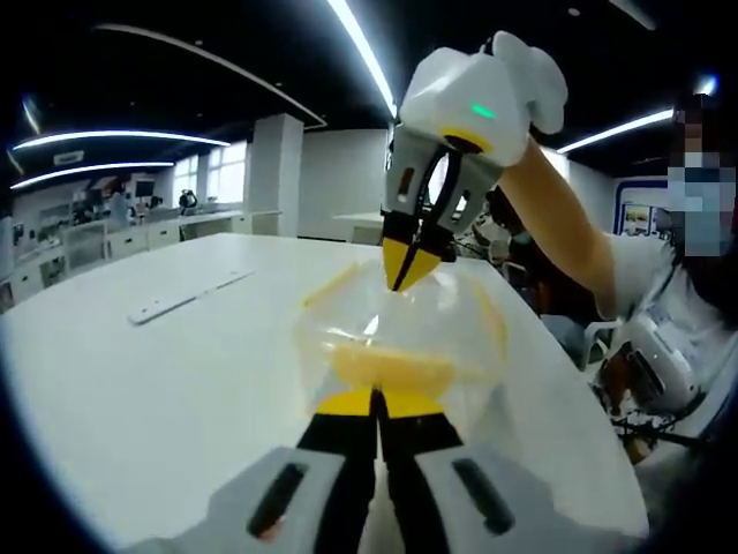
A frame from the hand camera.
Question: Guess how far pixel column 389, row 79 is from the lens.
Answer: ~2.59 m

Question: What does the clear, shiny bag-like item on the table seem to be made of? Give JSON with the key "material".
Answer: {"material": "plastic"}

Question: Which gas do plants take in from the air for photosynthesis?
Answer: Plants take in carbon dioxide for photosynthesis.

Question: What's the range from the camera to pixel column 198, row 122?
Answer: ~3.06 m

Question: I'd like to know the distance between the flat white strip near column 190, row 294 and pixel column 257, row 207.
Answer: ~4.35 m

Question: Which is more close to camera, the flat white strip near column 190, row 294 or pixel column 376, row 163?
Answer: The flat white strip near column 190, row 294

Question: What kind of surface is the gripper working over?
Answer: A smooth white tabletop

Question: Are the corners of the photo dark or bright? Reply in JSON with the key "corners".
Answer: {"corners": "dark"}

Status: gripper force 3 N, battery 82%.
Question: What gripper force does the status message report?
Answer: The reported gripper force is 3 N.

